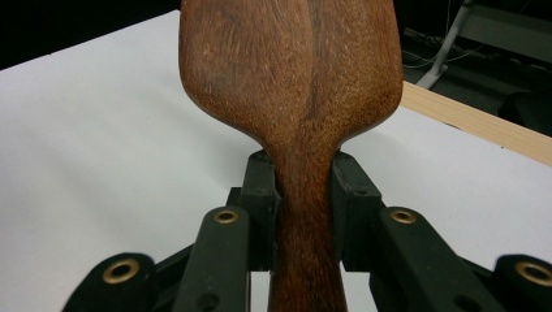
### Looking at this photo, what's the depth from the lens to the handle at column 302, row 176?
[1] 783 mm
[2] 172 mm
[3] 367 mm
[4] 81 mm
[4] 81 mm

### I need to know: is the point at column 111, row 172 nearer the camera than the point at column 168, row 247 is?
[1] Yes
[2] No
[2] No

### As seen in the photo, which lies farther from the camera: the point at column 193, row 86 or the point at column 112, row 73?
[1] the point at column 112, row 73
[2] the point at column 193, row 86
[1] the point at column 112, row 73

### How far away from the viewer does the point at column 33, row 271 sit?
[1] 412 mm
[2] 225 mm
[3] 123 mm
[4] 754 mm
[2] 225 mm

